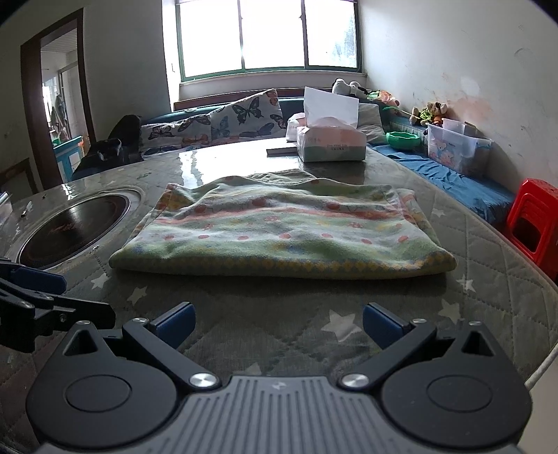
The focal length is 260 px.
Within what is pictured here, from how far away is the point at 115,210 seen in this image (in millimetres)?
354

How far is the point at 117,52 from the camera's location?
1.434m

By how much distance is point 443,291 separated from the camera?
17.8cm

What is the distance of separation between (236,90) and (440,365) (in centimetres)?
286.8

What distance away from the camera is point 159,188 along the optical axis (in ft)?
1.331

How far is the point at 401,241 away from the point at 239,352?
159 millimetres

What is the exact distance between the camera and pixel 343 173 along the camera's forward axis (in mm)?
406

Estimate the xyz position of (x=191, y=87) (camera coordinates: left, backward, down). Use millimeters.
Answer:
(915, -2267, -1617)

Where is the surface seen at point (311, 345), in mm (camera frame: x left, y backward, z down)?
(-21, -153, 65)

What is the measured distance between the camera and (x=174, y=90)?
1.995 m

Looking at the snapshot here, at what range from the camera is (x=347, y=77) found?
2.447 m

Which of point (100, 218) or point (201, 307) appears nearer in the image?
point (201, 307)

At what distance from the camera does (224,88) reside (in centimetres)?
234.2

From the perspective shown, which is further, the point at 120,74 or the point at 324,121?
the point at 120,74

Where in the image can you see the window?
(269, 35)

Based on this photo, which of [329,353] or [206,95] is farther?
[206,95]

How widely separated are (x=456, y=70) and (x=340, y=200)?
1.921 meters

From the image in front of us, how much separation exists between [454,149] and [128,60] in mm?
2544
